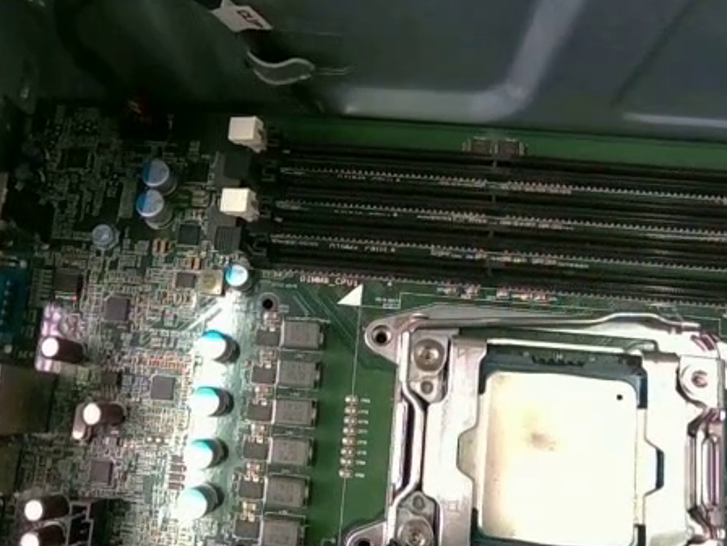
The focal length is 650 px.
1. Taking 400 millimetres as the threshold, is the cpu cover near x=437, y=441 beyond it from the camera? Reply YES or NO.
NO
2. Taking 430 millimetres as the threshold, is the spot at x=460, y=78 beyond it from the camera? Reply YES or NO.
NO
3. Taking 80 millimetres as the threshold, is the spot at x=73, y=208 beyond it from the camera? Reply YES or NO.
YES
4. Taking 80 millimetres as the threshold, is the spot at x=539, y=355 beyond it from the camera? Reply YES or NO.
YES
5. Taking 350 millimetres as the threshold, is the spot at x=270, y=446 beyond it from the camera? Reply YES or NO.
NO
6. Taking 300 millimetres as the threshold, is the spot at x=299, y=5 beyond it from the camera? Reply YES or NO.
NO
